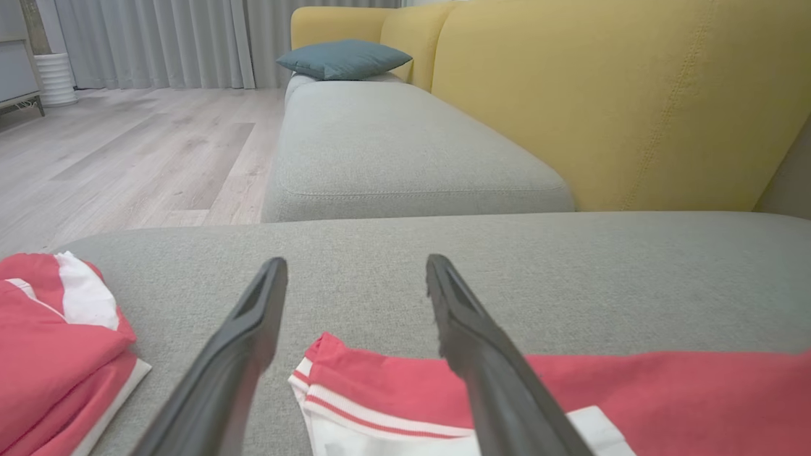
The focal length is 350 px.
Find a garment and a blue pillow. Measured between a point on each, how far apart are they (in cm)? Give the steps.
Garment: pixel (11, 382), depth: about 17.6 cm
Blue pillow: pixel (350, 58), depth: about 154.2 cm
Gap across the image: about 87.2 cm
Depth gap = 154.2 - 17.6 = 136.6 cm
Distance = sqrt(gap across the image^2 + depth gap^2) = sqrt(87.2^2 + 136.6^2) = 162.1 cm
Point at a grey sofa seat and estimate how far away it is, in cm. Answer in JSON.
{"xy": [613, 283], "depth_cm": 30.0}
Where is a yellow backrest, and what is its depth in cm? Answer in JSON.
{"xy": [642, 77], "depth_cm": 53.5}
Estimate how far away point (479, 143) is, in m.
0.737
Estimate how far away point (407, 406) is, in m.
0.193
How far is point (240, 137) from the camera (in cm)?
197.4
